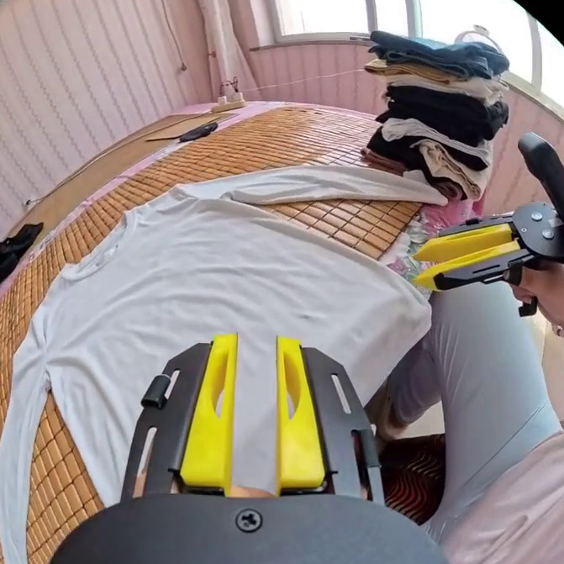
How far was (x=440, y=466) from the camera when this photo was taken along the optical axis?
349 millimetres

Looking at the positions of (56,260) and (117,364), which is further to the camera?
(56,260)

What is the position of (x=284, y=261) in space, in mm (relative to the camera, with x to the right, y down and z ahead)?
(4, -34, 398)

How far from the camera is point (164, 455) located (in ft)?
0.17

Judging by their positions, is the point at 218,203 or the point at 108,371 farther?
the point at 218,203

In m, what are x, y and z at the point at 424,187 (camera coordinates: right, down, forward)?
(0.339, -0.242, 0.506)

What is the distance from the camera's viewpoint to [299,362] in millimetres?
97

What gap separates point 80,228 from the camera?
63.6 cm

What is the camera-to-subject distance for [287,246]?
42.0 centimetres

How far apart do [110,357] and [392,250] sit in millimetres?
520

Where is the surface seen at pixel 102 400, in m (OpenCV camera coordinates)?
(-0.274, 0.167, 0.260)

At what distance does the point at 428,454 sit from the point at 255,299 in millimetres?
535

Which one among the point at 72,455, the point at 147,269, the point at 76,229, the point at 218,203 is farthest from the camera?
the point at 76,229

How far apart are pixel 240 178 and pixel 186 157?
0.38 m

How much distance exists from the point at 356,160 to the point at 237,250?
46.8 centimetres

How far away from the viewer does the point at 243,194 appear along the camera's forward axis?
520mm

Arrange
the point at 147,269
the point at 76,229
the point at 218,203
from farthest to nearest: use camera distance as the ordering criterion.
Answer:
the point at 76,229
the point at 218,203
the point at 147,269

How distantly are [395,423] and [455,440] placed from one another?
0.44 meters

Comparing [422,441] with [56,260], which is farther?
[56,260]

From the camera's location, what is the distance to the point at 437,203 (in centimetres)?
48.3

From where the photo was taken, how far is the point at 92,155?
1.38 metres

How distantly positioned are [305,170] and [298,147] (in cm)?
19.2

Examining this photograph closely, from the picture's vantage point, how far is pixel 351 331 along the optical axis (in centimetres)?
31.4
